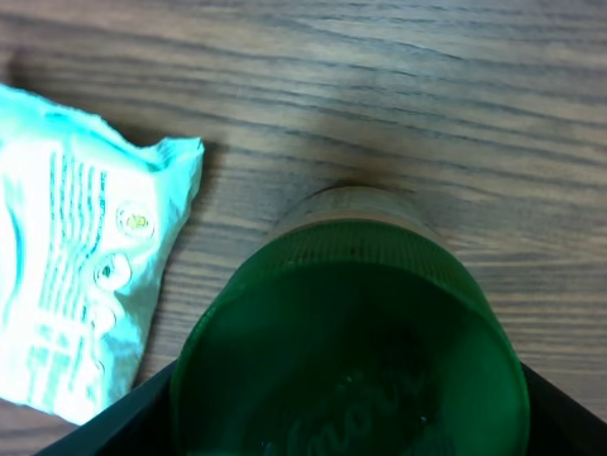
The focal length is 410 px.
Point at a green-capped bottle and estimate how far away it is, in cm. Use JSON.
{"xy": [348, 360], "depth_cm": 7.3}
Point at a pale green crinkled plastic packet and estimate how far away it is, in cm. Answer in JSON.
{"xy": [72, 198], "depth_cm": 12.3}
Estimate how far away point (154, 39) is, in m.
0.138
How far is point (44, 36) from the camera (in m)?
0.138
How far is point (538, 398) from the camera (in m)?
0.071
